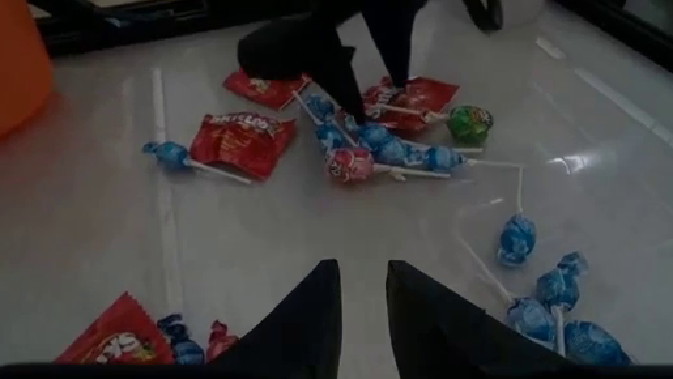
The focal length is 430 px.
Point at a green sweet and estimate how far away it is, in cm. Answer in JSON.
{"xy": [469, 124], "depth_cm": 32.0}
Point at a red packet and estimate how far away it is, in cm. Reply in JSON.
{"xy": [268, 92], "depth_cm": 38.2}
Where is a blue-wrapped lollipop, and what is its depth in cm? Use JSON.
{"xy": [593, 348], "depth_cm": 20.6}
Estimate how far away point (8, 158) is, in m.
0.343
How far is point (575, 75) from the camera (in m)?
0.391
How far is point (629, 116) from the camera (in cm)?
34.7
